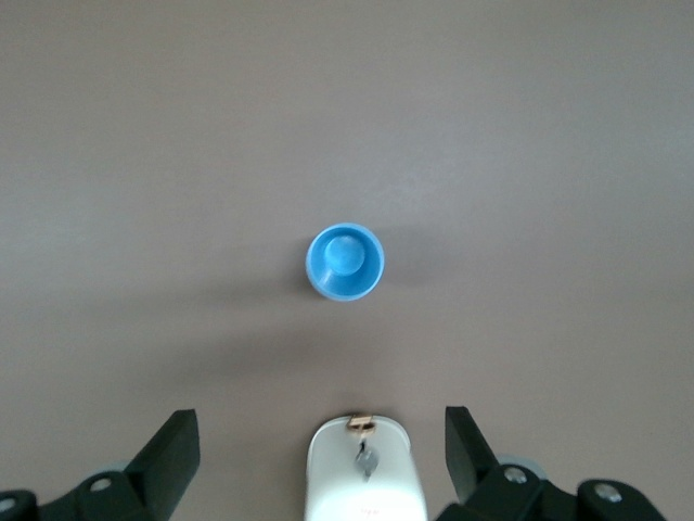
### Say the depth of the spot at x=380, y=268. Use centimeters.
about 47.6 cm

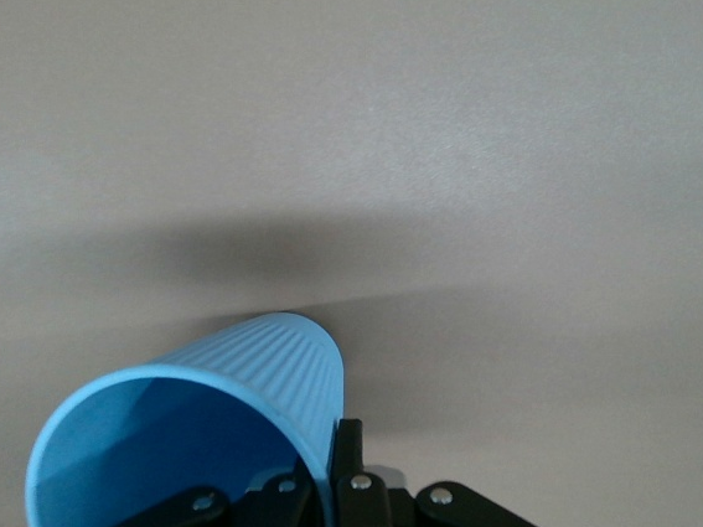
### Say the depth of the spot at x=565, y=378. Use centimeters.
about 23.0 cm

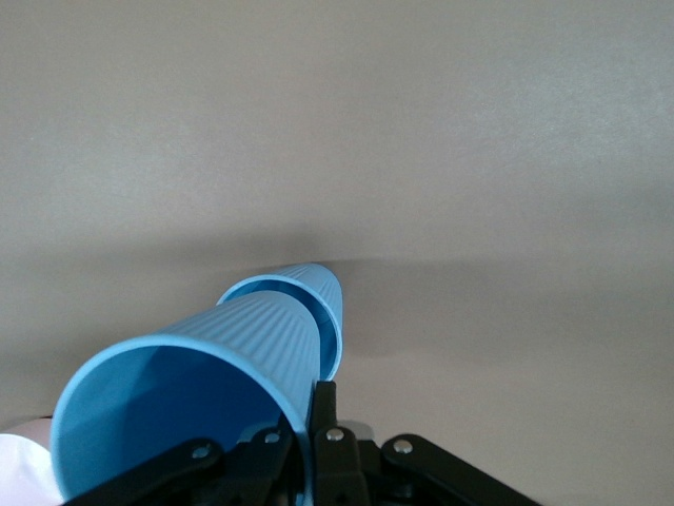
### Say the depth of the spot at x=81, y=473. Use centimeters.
about 12.9 cm

